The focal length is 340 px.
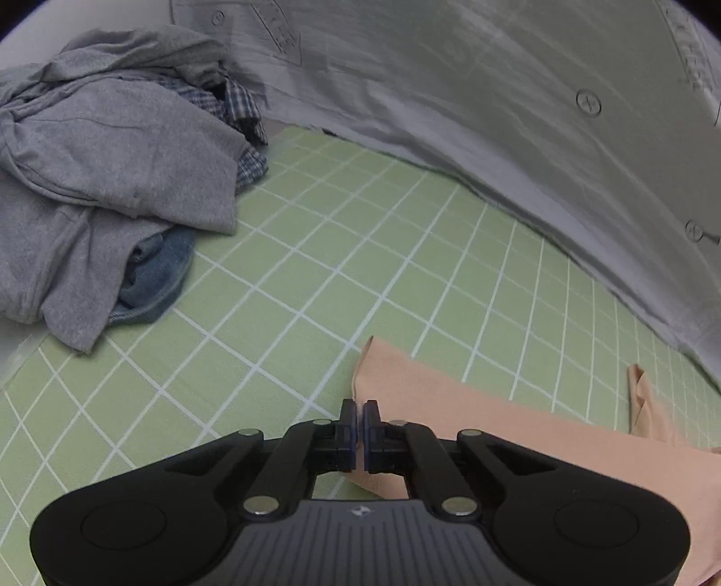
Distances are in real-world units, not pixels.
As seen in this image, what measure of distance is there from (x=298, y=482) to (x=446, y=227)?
0.916 ft

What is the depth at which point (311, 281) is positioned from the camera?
23.2cm

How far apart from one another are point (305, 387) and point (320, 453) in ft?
0.319

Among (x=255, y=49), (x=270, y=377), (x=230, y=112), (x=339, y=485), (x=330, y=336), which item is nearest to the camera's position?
(x=339, y=485)

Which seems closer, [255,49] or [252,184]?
[252,184]

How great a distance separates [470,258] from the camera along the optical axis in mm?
280

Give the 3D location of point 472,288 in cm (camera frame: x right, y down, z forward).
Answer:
(9.0, -3.3, 26.0)

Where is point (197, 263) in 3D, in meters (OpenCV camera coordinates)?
(-0.119, -0.048, 0.222)

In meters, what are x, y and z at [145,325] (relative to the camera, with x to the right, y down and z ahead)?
(-0.141, -0.003, 0.189)

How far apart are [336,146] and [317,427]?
0.342 m

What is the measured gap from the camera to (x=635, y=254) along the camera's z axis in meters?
0.295

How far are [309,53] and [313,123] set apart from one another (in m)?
0.106

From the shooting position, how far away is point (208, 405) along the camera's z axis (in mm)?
173

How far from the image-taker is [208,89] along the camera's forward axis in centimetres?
25.4

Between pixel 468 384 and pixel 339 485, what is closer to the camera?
pixel 339 485

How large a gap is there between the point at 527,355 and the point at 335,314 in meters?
0.148

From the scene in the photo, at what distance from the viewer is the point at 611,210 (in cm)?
28.4

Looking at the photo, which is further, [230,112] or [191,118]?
[230,112]

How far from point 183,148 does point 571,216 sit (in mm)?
394

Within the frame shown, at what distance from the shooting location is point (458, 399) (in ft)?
0.659

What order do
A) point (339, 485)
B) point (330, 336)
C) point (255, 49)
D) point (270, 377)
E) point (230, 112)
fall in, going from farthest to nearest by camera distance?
point (255, 49), point (230, 112), point (330, 336), point (270, 377), point (339, 485)

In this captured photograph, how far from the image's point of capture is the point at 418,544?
5.0 centimetres

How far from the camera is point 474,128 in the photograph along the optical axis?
1.029ft
